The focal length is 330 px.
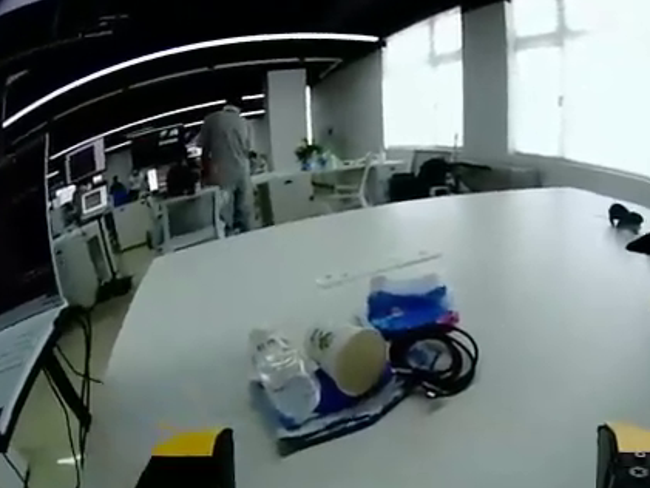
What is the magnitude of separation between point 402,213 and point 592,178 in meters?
1.90

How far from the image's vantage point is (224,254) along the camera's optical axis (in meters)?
0.95

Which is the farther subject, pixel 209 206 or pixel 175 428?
pixel 209 206

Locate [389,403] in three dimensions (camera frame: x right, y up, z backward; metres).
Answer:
(0.064, -0.169, -0.312)

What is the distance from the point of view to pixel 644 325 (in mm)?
327

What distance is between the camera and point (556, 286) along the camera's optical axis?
50.2cm

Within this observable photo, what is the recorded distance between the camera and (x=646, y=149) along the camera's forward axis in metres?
1.37

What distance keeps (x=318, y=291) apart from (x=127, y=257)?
15.644 feet

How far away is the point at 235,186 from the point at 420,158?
5.809 ft

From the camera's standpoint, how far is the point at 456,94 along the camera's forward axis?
316.8 centimetres

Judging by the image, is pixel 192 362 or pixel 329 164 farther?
pixel 329 164

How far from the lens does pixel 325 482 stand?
0.23 meters

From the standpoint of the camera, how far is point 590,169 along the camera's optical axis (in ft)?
6.03

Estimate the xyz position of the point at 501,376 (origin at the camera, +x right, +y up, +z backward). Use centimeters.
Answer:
(20.4, -15.4, -32.1)

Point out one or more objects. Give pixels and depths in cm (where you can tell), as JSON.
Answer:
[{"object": "big white table", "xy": [544, 423], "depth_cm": 23.6}, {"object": "clear plastic bottle", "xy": [278, 372]}, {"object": "blue packet", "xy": [409, 303], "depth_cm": 46.9}, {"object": "black coiled cable", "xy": [436, 359]}, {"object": "cream tape roll", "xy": [351, 354], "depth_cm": 31.6}]

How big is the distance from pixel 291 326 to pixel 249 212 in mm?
2457

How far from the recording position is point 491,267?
0.62 metres

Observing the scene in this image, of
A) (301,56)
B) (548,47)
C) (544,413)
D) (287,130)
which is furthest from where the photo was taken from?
(287,130)
